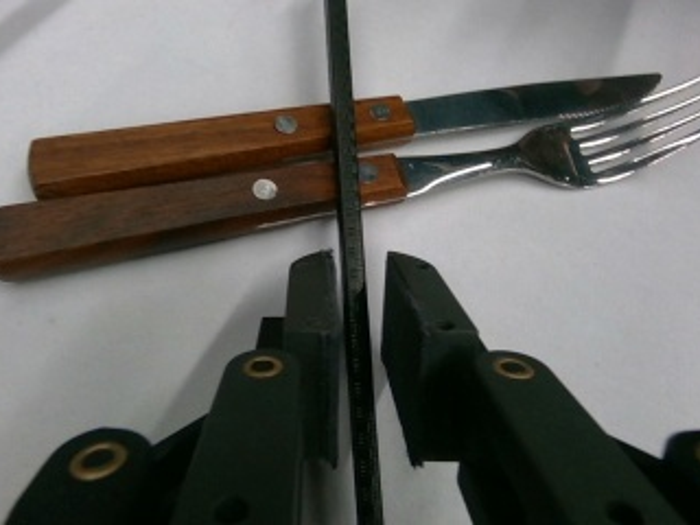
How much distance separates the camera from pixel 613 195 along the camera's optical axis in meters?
0.149

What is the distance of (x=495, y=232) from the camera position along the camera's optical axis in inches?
5.30

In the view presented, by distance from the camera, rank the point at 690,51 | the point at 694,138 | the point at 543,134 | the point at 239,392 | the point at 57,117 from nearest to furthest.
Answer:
the point at 239,392 < the point at 57,117 < the point at 543,134 < the point at 694,138 < the point at 690,51

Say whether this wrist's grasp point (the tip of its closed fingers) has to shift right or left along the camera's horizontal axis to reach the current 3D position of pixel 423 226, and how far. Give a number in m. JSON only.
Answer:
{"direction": "right", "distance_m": 0.018}

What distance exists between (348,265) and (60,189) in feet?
0.224

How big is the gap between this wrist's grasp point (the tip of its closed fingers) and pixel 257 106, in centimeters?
6.4

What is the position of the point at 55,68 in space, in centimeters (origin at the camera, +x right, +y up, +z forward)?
(-8.3, 5.5, 12.7)

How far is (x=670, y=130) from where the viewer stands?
165 millimetres

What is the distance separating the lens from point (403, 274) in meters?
0.088

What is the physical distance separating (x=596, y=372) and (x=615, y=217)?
50 mm

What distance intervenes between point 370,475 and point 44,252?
0.081m

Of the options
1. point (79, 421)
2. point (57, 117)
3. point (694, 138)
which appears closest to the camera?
point (79, 421)

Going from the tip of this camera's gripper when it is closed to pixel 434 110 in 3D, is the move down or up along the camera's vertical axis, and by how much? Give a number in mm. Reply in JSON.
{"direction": "up", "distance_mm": 52}

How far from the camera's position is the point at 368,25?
16.0cm

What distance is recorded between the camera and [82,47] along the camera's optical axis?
132 mm

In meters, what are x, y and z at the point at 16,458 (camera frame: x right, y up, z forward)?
(-0.066, -0.039, 0.089)

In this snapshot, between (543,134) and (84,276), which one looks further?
(543,134)

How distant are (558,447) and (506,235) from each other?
0.291 ft

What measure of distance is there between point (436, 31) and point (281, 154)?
0.083m

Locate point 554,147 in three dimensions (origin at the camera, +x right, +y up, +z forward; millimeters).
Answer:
(60, 34, 144)

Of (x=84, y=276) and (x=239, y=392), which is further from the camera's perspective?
(x=84, y=276)

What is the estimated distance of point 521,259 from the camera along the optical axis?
0.436ft

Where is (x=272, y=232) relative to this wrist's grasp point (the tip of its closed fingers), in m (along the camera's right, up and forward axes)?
(-0.022, 0.015, 0.007)

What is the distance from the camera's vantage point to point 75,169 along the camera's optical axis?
0.105 m

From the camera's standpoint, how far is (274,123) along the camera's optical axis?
122mm

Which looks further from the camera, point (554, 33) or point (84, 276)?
point (554, 33)
